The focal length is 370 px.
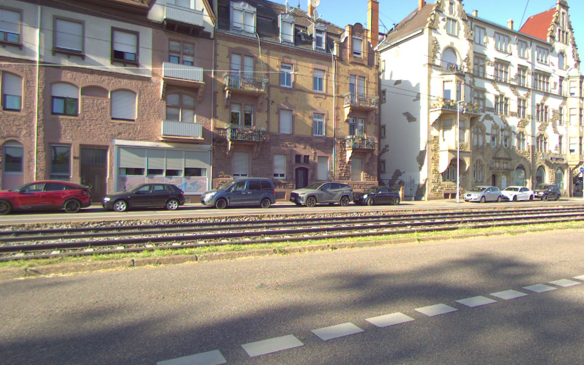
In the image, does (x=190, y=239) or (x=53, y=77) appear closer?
(x=190, y=239)

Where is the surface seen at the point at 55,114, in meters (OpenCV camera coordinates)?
(-13.54, -3.77, 22.07)

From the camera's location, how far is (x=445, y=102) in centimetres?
3504

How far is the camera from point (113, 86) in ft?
76.8

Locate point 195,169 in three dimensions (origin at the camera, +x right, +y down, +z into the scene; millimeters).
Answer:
(-6737, -880, 26449)

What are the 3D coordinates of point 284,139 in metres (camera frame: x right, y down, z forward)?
(-0.57, -3.17, 28.80)

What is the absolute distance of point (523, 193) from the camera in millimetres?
36188

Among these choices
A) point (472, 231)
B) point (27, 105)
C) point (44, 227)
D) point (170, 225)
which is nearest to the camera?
point (472, 231)

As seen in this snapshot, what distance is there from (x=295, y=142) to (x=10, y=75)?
1790 cm

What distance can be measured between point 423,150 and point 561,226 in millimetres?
24482

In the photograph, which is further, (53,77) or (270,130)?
(270,130)

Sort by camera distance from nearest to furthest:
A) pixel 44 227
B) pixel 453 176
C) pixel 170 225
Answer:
1. pixel 44 227
2. pixel 170 225
3. pixel 453 176

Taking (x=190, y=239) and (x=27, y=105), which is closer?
(x=190, y=239)

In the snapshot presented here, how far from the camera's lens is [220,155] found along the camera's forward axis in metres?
26.5

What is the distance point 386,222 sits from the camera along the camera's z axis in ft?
43.8

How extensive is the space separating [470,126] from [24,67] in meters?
38.1

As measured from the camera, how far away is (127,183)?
23871mm

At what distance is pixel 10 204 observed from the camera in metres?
17.5

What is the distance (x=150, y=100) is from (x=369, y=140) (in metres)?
17.1

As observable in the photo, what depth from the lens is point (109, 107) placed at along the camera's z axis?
927 inches

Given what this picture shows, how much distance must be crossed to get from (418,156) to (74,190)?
28936mm

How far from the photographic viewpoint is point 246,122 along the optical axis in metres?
30.8

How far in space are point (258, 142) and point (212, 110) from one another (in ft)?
12.9
